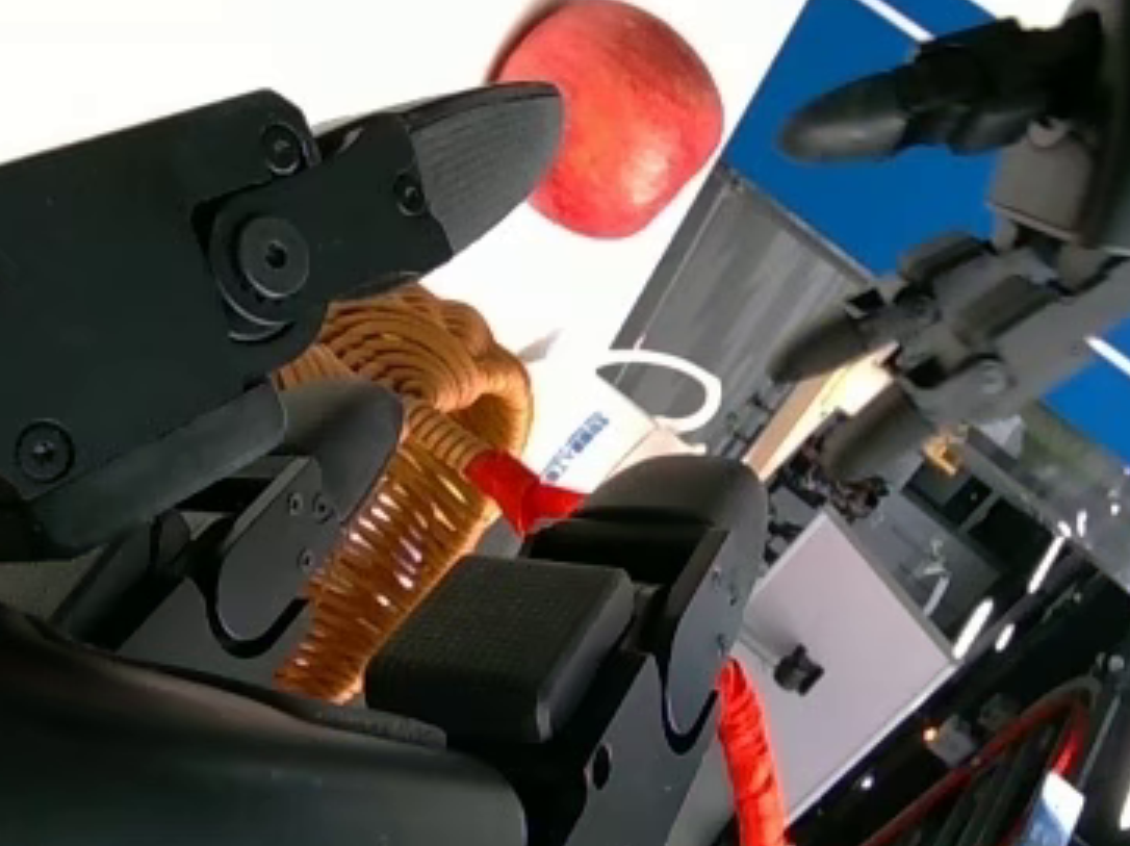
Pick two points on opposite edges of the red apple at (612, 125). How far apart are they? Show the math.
Physical size ≈ 7.5 cm
Edges: (524, 37), (678, 191)
Size in the image = sqrt((678 - 524)^2 + (191 - 37)^2) = 218 px
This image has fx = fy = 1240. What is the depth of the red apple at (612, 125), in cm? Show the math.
Depth = focal length * physical size / size in the image = 1240 * 7.5 / 218 = 42.7 cm
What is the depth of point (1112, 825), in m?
4.292
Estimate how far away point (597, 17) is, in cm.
41.4
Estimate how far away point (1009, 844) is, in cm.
449.3
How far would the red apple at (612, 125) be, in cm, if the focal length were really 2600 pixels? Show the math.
Depth = focal length * physical size / size in the image = 2600 * 7.5 / 218 = 89.4 cm
